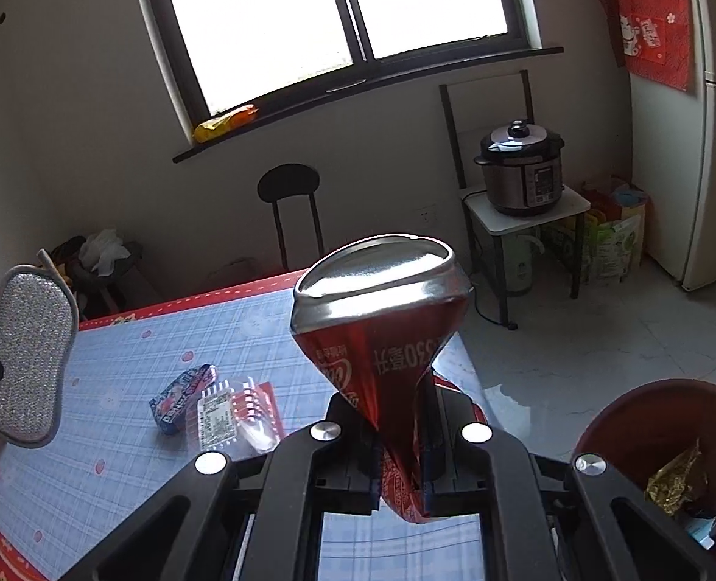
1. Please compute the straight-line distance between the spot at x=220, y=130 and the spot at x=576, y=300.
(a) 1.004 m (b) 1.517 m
b
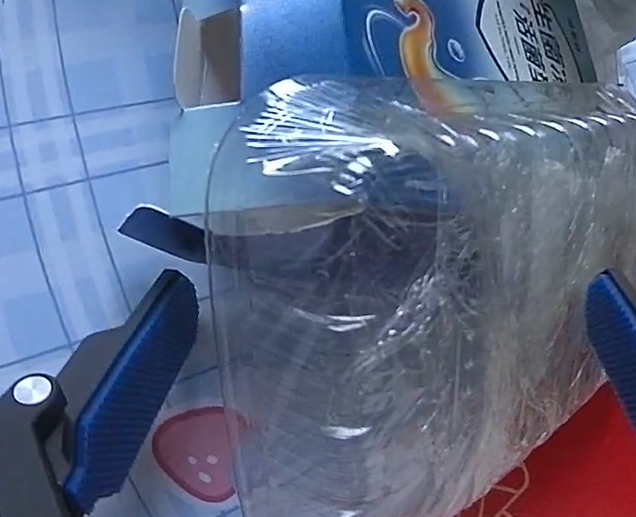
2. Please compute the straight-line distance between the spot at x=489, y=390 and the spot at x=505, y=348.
0.011 m
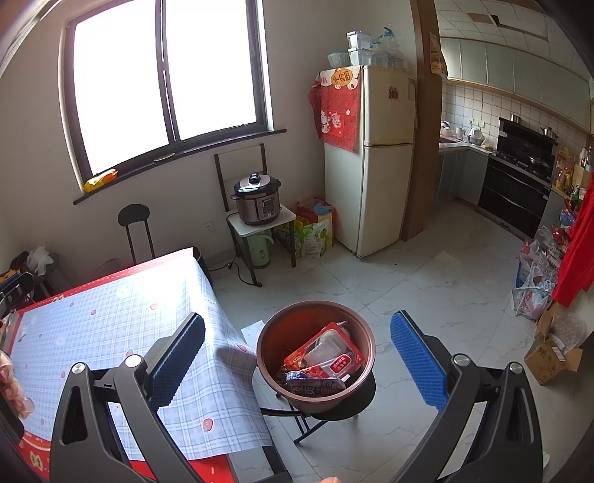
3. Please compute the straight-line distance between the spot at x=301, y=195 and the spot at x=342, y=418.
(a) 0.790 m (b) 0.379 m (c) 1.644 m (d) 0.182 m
c
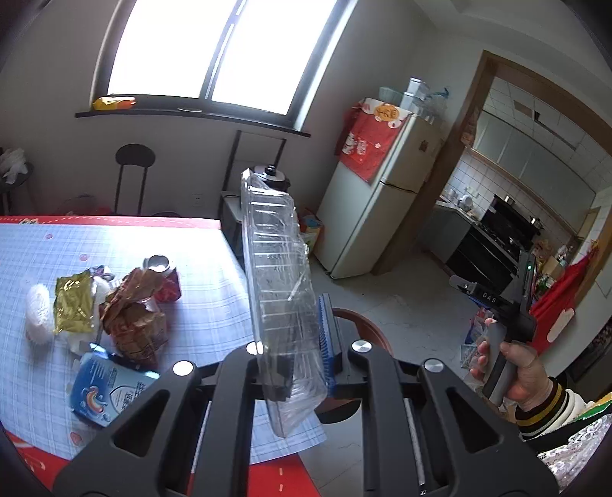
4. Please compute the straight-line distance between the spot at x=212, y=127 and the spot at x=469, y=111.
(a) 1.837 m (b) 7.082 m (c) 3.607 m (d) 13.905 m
a
